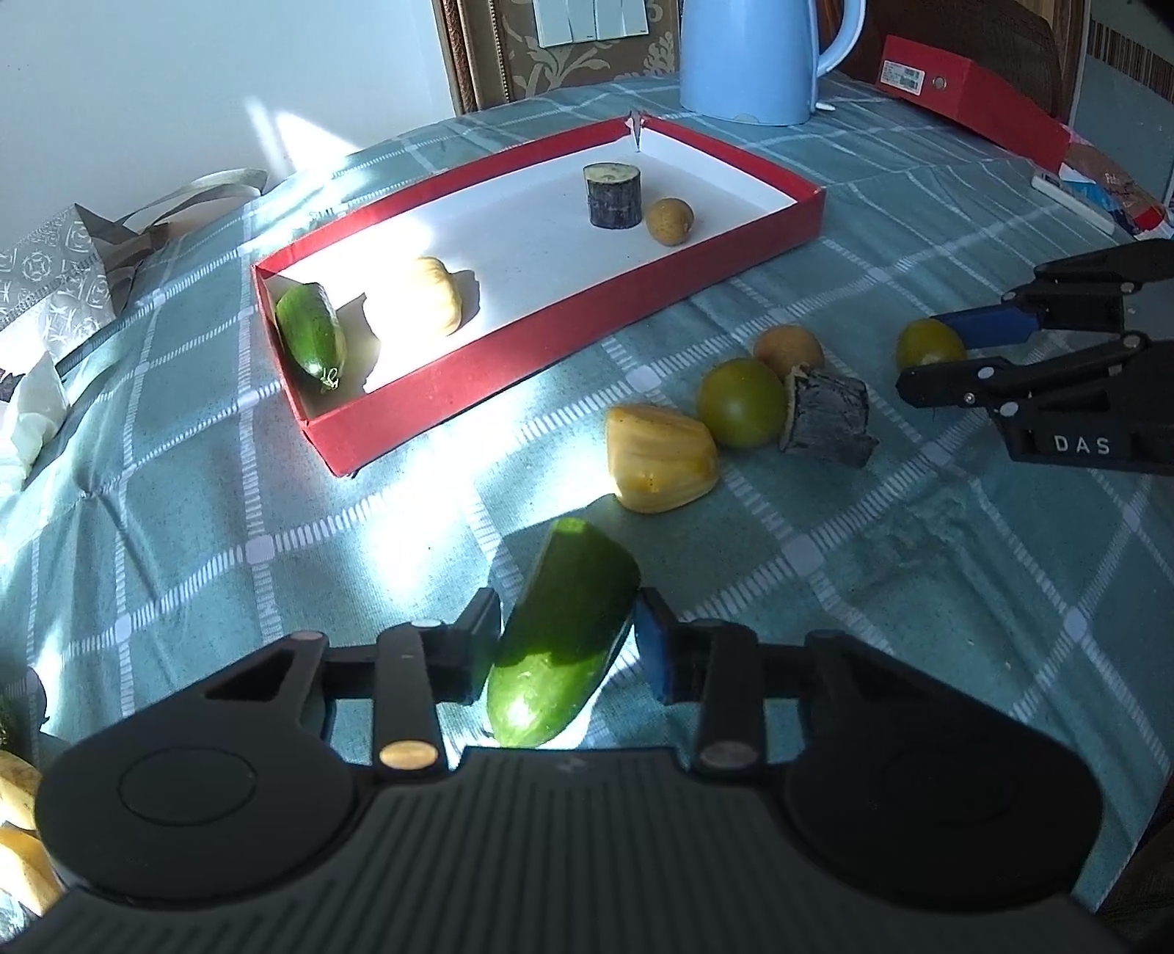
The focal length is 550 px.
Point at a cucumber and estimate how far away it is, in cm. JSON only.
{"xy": [569, 621], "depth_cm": 13.6}
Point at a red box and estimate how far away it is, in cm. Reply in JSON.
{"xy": [931, 78], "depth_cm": 46.3}
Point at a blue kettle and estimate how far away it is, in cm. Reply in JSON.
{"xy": [752, 61], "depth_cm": 41.4}
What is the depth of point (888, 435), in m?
0.208
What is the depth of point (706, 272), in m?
0.263
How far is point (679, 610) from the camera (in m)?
0.172
